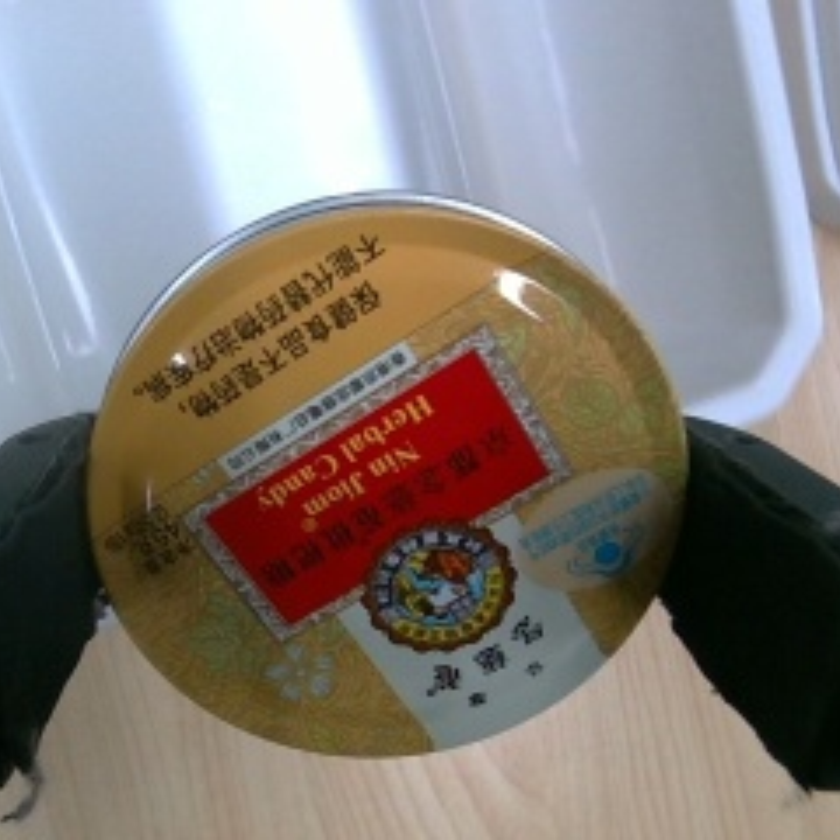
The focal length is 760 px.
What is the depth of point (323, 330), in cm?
8.0
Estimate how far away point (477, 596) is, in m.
0.089
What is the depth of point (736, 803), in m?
0.289
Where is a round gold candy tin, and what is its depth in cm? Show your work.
Position in the image: (390, 453)
Edge pixels: (110, 386), (664, 571)
Apparent size = √((664 - 110)² + (571 - 386)²) = 584 px
Actual size ≈ 6.7 cm
Depth = focal length · actual size / apparent size = 760 · 6.7 / 584 = 8.7 cm
